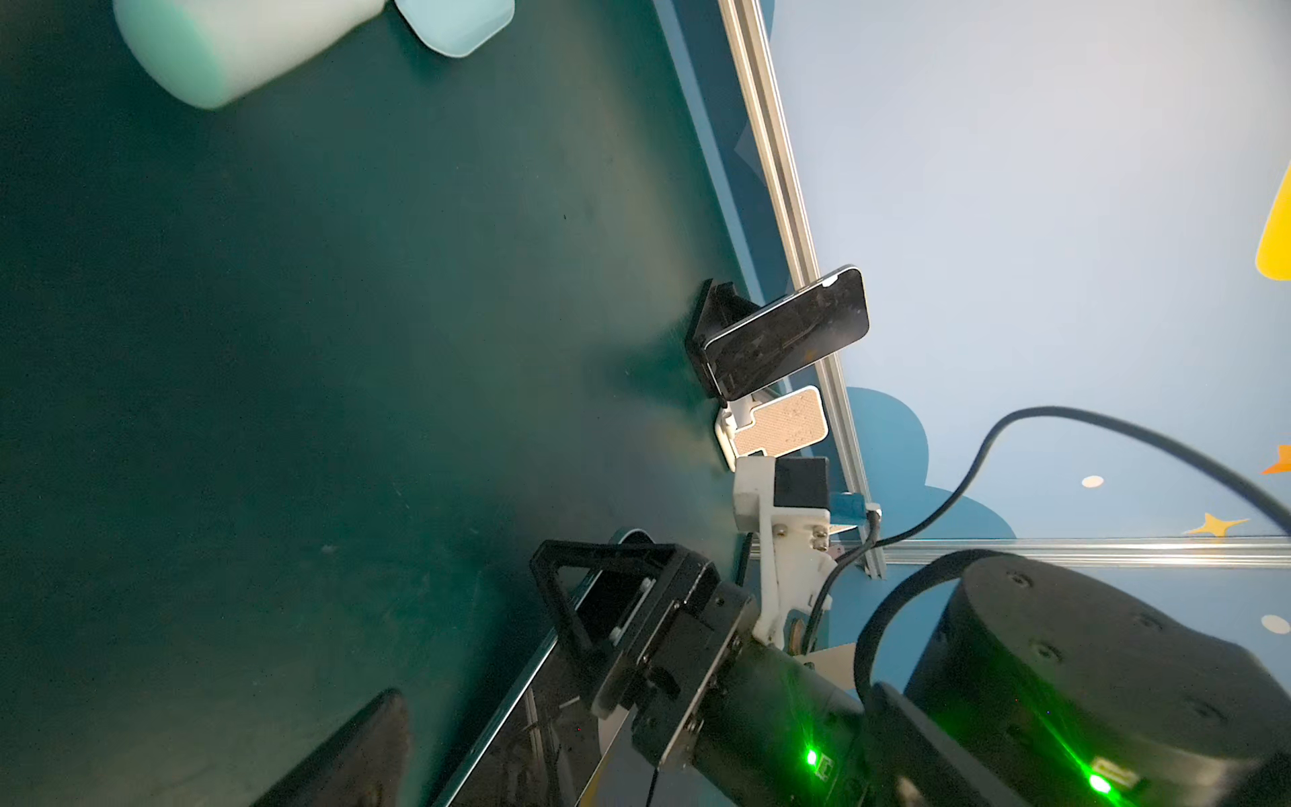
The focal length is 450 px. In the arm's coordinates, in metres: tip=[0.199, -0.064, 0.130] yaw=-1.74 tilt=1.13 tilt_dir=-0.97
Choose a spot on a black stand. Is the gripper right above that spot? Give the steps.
Black stand: at (721, 307)
Spot straight below the gripper: (343, 640)
Gap right in the picture: about 0.322 m
Gap up in the picture: about 0.250 m
Picture right, in the arm's axes = (cos(yaw), sin(yaw)) = (cos(-1.74), sin(-1.74)) = (-0.168, -0.986)
Picture up, in the arm's axes = (-sin(yaw), cos(yaw)) = (0.986, -0.168)
Move = gap right * picture right + gap up * picture up = 0.322 * (-0.168, -0.986) + 0.250 * (0.986, -0.168) = (0.192, -0.359) m
Target = tip + move = (0.199, -0.064) + (0.192, -0.359) = (0.391, -0.423) m
Length of the move = sqrt(0.192^2 + (-0.359)^2) = 0.407 m
Lined up (within 0.02 m)? 0.407 >= 0.02, so no
